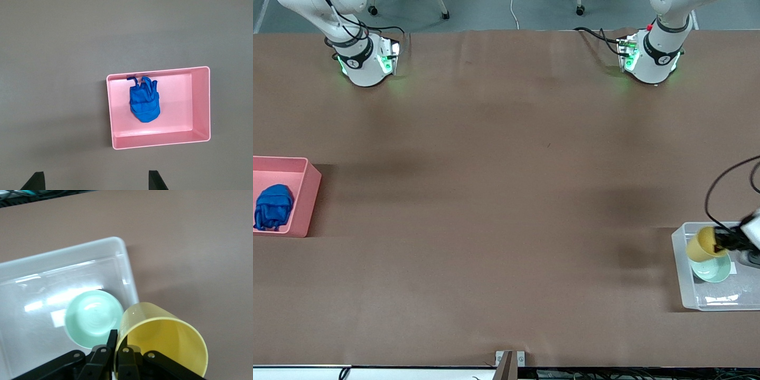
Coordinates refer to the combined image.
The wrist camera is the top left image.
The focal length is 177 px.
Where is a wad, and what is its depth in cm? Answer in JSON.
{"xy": [144, 105], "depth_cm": 62.0}
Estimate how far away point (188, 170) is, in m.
0.689
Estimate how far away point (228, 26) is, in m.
0.609
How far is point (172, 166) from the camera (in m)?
0.686
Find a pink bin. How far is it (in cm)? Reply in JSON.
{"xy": [162, 140], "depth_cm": 60.2}
